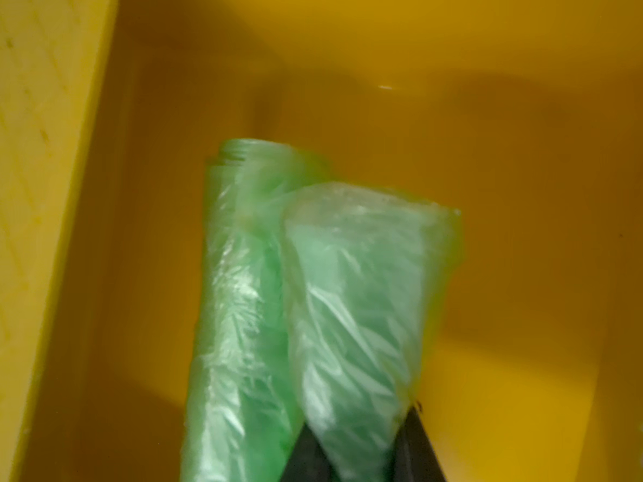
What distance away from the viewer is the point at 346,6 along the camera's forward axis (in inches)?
3.58

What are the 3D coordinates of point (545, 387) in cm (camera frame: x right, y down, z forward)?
(7.5, 4.5, 11.6)

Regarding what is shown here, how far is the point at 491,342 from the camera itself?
12.1 cm

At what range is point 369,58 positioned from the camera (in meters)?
0.11

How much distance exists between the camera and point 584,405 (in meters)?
0.11

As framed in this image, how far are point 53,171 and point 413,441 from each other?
0.10 m

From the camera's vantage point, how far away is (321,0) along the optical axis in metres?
0.09

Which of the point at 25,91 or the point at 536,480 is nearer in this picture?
the point at 25,91

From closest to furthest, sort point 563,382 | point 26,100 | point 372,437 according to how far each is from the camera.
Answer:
point 372,437
point 26,100
point 563,382

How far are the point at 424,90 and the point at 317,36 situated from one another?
41mm

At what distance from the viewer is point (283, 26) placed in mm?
108

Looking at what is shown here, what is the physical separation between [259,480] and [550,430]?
0.09m

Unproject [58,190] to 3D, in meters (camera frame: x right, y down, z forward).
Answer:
(-0.057, -0.011, 0.087)

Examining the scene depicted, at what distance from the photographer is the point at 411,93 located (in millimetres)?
125

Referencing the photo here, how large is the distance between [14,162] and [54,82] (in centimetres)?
2.1

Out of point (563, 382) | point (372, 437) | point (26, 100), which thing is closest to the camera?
point (372, 437)

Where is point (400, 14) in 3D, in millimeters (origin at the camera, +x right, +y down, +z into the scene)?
(20, -54, 89)

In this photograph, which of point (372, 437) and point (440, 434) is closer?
point (372, 437)

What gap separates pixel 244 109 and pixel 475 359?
0.12 meters

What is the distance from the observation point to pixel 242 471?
3.58 inches

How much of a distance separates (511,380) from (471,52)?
9.9 centimetres

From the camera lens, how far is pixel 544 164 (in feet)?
0.37
